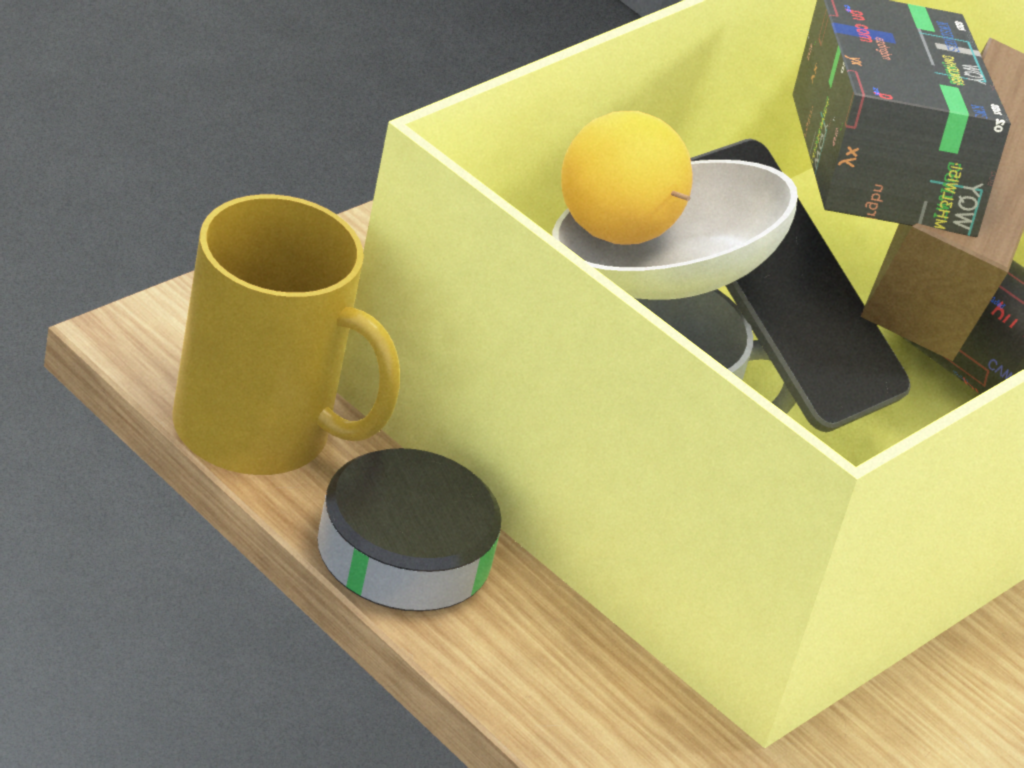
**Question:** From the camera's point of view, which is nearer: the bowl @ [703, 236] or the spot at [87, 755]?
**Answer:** the bowl @ [703, 236]

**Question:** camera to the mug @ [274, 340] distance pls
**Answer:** ~1.5 meters

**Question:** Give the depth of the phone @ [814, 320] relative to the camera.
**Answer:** ~1.6 meters

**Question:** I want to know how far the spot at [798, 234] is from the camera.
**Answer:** ~1.6 meters

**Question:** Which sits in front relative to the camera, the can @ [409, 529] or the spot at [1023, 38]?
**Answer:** the can @ [409, 529]

